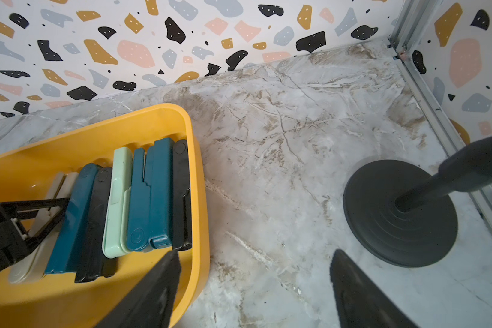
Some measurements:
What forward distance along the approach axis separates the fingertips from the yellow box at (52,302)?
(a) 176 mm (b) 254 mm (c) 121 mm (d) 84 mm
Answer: d
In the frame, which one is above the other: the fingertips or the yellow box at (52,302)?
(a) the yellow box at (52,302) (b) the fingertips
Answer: b
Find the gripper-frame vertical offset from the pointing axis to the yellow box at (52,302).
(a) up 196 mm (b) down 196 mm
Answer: b
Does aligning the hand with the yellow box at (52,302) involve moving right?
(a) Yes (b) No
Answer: b
